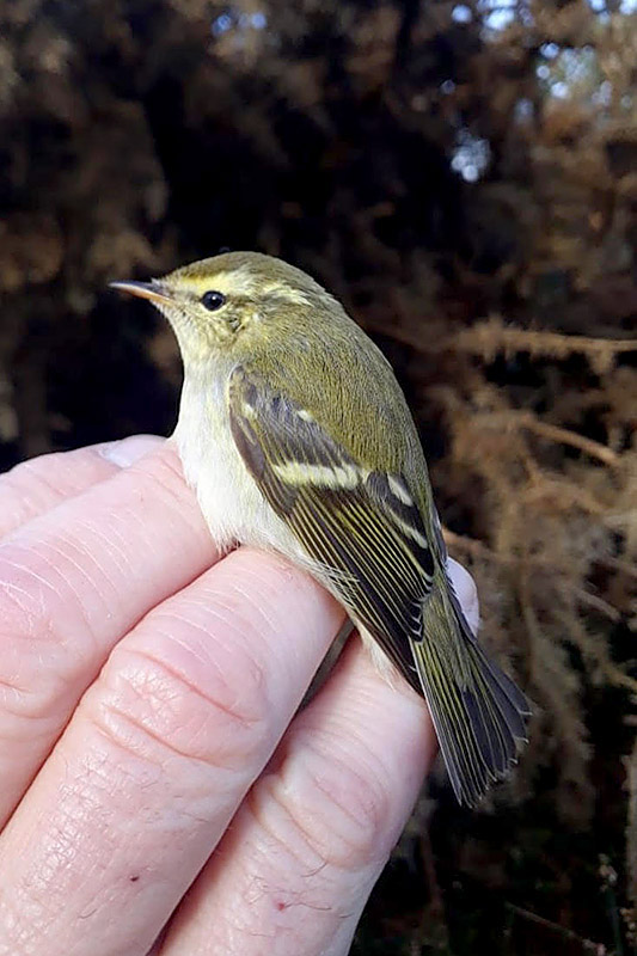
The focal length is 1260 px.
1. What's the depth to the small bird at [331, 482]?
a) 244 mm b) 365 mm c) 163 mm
c) 163 mm
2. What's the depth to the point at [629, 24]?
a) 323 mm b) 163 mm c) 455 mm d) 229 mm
d) 229 mm
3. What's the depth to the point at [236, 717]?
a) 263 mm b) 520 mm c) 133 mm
c) 133 mm
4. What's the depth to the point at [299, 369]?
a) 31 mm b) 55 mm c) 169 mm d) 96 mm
c) 169 mm
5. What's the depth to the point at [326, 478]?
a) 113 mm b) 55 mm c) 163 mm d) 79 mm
c) 163 mm
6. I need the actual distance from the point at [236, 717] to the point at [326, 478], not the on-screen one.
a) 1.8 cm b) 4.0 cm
b) 4.0 cm
